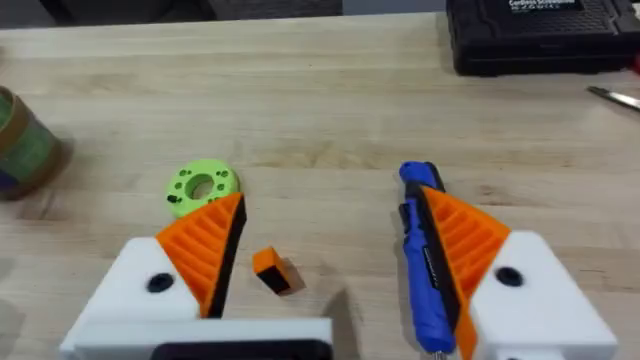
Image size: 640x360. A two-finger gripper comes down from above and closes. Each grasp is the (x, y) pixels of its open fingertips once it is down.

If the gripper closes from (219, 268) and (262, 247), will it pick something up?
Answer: No

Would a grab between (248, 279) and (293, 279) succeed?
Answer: Yes

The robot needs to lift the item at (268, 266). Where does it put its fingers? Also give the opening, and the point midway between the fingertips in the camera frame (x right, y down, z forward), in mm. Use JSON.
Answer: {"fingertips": [[249, 274], [292, 261]], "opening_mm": 44, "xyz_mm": [-53, 92, 362]}

